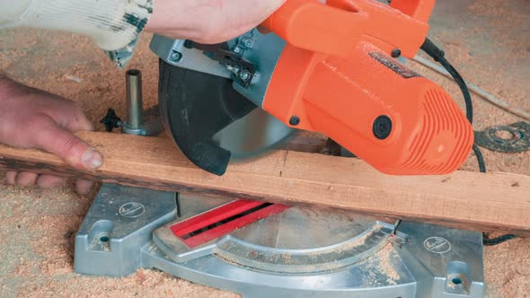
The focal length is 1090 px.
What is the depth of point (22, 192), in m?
1.783
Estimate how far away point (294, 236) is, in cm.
161.9
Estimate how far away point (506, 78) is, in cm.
223.7
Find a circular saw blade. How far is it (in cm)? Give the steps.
Position in the image: (214, 119)
Edge pixels: (160, 87), (266, 150)
Apparent size = √((266 - 160)² + (150 - 87)²) = 123 px
True size ≈ 18.0 cm
Depth = focal length × true size / apparent size = 1090 × 18.0 / 123 = 159.5 cm
